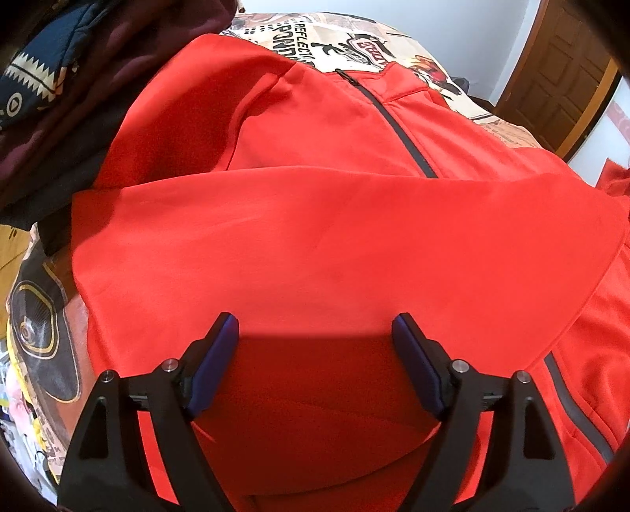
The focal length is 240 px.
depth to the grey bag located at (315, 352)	grey bag not visible
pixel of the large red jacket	(315, 236)
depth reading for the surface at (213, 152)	0.143 meters
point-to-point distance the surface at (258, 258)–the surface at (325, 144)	0.094 meters
